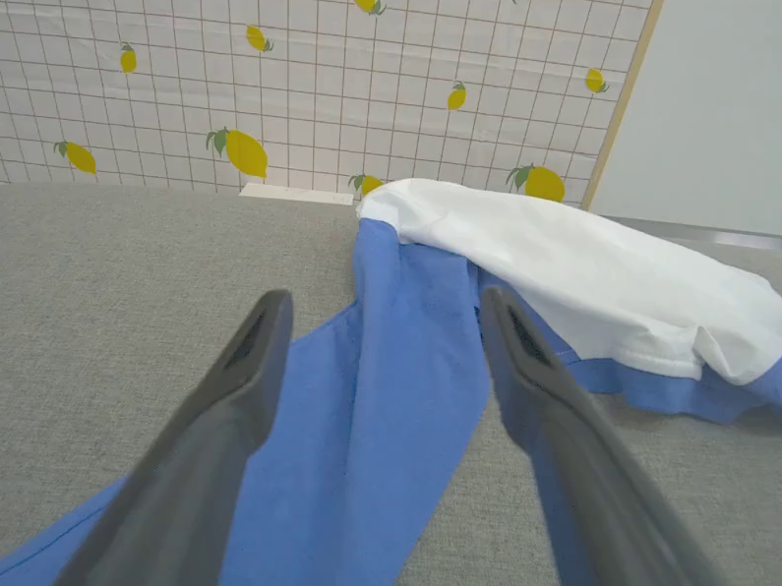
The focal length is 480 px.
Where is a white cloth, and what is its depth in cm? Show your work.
Position in the image: (648, 305)
Opposite edges: (360, 203), (780, 355)
Size in the image = sqrt((780 - 360)**2 + (355 - 203)**2) = 447 px
True size ~ 26.1 cm
Depth = focal length * true size / size in the image = 480 * 26.1 / 447 = 28.0 cm
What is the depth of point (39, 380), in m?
0.242
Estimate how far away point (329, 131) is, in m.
0.900
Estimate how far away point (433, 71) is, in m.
0.834
